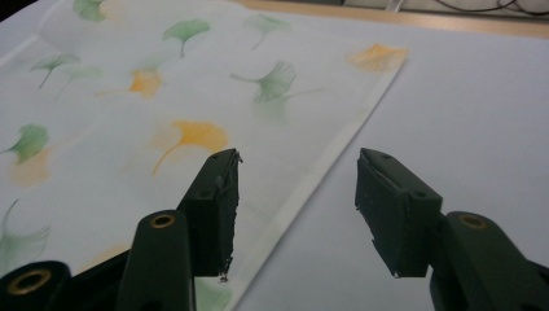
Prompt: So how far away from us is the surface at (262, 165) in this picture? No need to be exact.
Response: approx. 0.20 m

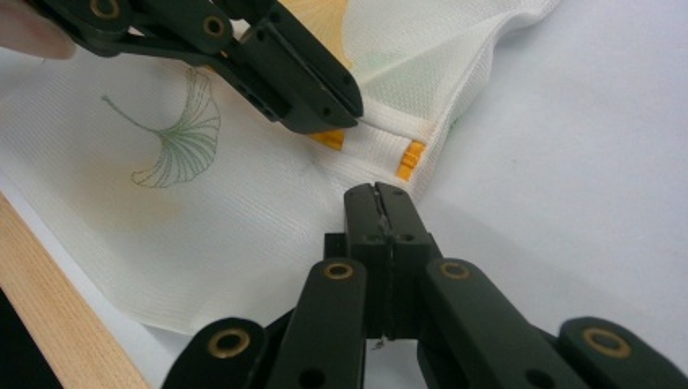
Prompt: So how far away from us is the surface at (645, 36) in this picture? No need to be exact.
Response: approx. 0.12 m

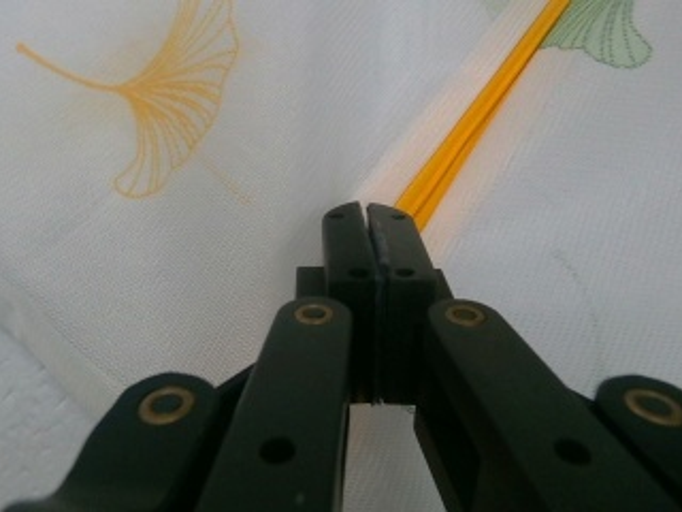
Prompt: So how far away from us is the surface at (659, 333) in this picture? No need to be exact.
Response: approx. 0.12 m

